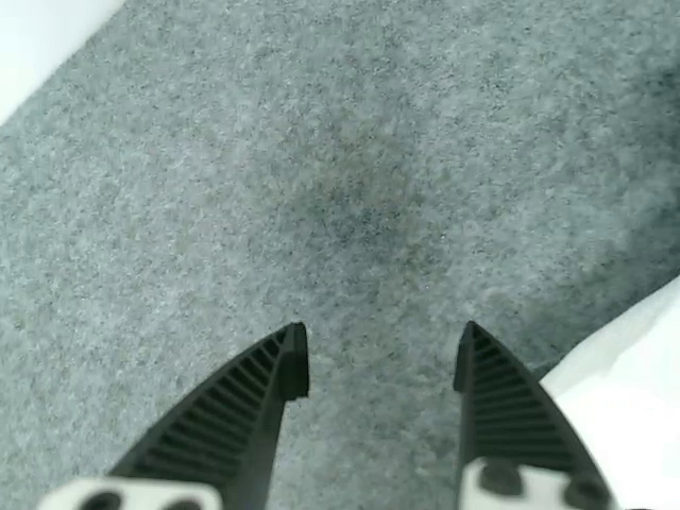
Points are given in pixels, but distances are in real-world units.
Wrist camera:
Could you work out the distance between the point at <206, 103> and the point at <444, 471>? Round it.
About 23 centimetres
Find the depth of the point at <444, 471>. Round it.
About 22 centimetres
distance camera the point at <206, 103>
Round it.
About 28 centimetres
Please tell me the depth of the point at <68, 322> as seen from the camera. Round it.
About 27 centimetres
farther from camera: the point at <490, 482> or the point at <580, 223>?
The point at <580, 223>
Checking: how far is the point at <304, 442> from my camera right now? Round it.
About 23 centimetres
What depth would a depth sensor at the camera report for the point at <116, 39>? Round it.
About 30 centimetres
